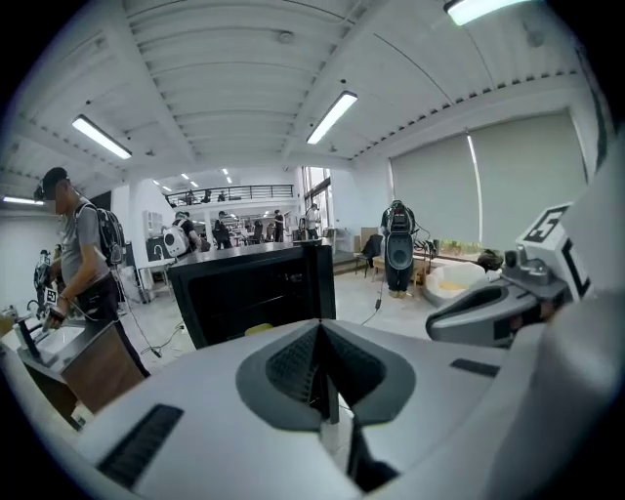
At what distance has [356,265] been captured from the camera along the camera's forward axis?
11.308 feet

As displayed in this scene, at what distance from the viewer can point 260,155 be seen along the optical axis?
9.435 feet

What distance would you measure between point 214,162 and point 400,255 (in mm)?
3934

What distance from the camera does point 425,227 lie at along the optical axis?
2.556 metres

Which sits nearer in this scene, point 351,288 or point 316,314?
point 316,314

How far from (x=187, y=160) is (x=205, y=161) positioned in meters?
0.374

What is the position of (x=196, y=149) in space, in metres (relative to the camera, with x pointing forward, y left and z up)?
(2.135, 2.345, 1.990)

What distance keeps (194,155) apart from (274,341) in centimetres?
377.7

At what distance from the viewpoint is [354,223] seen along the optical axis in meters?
4.051

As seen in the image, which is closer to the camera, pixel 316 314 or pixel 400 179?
pixel 316 314

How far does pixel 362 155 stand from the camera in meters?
3.380

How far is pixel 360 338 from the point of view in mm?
74

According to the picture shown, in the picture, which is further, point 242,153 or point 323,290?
point 242,153

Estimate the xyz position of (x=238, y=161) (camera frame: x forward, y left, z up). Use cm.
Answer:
(274.0, 165.5, 192.6)

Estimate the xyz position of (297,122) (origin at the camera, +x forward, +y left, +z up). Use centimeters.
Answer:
(194.2, 27.6, 205.6)

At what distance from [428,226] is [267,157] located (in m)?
3.739

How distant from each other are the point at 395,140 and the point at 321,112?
1.623 m

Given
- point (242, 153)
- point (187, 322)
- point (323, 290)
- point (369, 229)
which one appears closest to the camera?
point (187, 322)

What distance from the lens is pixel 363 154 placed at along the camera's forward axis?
10.932 feet

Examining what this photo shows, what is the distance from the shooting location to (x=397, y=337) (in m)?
0.067

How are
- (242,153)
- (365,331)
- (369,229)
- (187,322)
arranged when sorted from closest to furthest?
(365,331), (187,322), (242,153), (369,229)

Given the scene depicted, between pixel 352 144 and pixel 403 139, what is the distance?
1.162 metres

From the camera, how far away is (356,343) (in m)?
0.072
